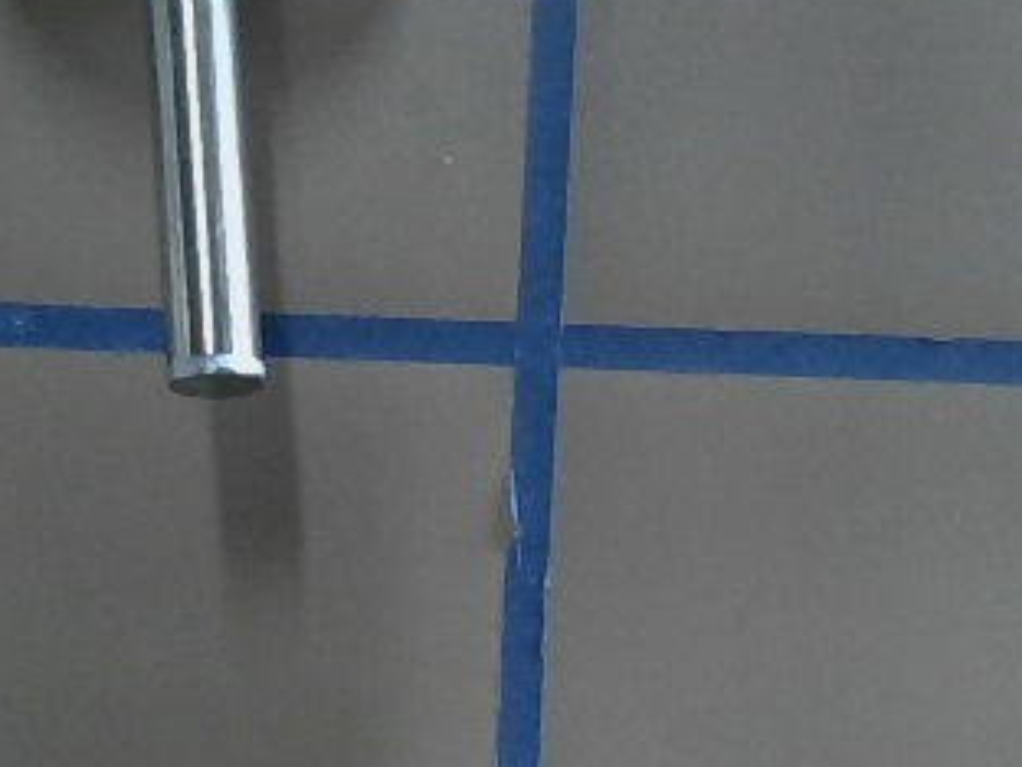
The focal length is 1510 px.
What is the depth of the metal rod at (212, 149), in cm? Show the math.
Physical size ≈ 1.7 cm
Opposite edges: (157, 153), (245, 148)
Size in the image = √((245 − 157)² + (153 − 148)²) = 88 px
Distance from the camera = focal length × physical size ÷ size in the image = 1510 × 1.7 ÷ 88 = 29.2 cm
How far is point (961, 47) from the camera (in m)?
0.339
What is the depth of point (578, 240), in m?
0.342
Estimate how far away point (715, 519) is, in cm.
34.0
